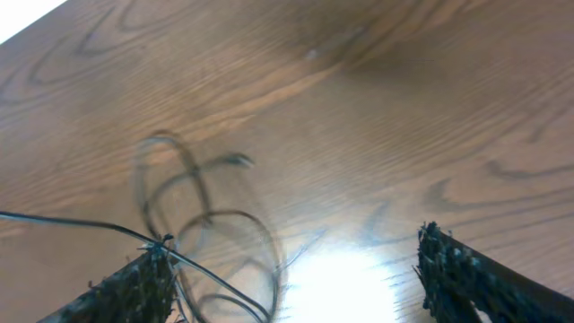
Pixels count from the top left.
The spot at pixel (393, 159) has a depth from the camera of 371 mm.
From the look of it, the spot at pixel (270, 109) is 414 mm from the camera.
From the look of it, the spot at pixel (134, 171) is 457 mm from the camera.
